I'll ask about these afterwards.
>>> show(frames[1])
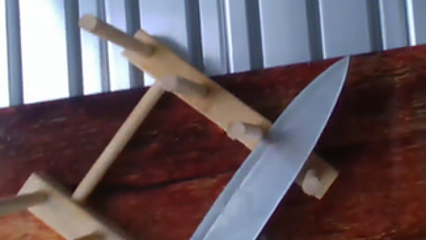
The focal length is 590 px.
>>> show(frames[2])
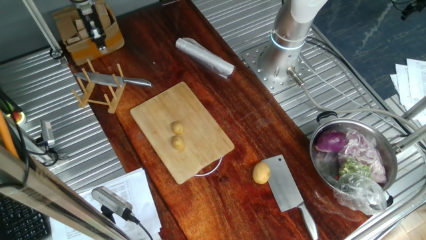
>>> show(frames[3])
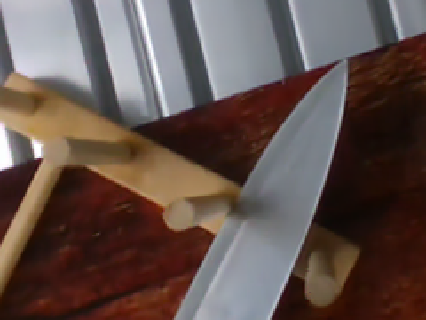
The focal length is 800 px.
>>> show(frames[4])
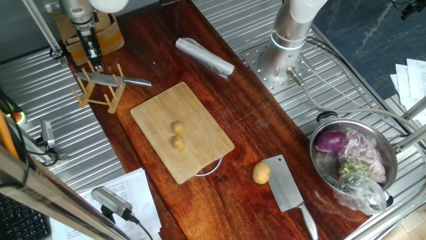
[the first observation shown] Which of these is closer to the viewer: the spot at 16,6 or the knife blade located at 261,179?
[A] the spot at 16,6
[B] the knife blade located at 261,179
B
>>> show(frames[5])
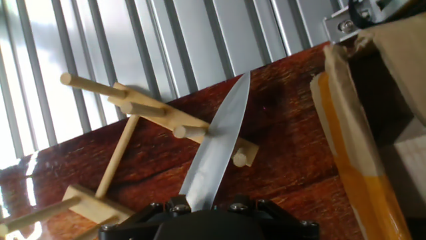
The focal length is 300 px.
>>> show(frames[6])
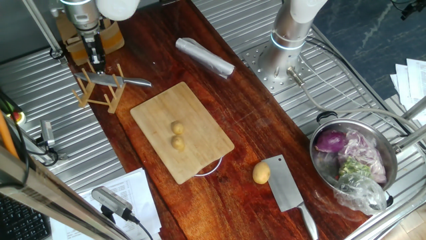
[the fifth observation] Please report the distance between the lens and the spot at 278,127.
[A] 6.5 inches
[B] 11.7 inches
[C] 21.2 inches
B
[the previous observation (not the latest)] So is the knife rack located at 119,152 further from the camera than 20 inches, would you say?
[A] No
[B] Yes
A
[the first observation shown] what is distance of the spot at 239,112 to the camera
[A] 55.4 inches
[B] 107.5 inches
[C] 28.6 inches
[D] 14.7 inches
D
